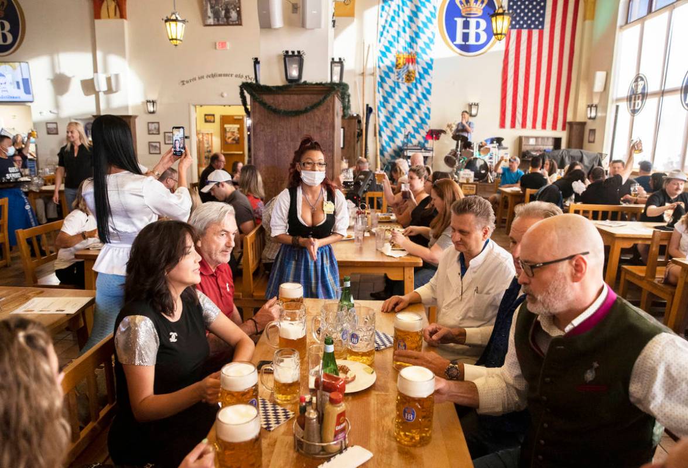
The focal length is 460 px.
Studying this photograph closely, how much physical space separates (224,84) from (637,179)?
30.4ft

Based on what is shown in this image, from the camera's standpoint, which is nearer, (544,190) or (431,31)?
(544,190)

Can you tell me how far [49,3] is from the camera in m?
11.5

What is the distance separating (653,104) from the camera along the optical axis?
10.2 meters

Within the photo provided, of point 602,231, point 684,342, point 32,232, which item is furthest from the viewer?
point 602,231

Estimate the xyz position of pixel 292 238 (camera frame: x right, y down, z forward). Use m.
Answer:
(-0.34, 0.03, 3.10)

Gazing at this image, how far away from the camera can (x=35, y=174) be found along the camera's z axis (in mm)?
10750

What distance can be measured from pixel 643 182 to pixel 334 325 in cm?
806

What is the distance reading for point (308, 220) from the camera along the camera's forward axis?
3.16 m

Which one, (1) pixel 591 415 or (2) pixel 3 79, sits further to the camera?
(2) pixel 3 79

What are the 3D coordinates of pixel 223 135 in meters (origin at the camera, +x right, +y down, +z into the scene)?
(-3.54, -2.90, 13.70)

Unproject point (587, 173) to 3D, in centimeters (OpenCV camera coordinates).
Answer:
(598, -150, 1141)

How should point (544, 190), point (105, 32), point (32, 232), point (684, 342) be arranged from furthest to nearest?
1. point (105, 32)
2. point (544, 190)
3. point (32, 232)
4. point (684, 342)

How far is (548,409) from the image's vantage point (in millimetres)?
1422

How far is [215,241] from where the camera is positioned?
227cm

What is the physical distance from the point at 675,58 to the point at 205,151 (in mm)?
11552

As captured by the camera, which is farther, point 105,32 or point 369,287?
point 105,32

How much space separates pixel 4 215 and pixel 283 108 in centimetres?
365

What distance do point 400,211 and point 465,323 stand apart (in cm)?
302

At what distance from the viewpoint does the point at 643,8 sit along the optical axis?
34.6ft

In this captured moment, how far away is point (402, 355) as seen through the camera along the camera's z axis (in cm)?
168

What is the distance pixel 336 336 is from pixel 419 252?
168cm

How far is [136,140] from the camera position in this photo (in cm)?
1188
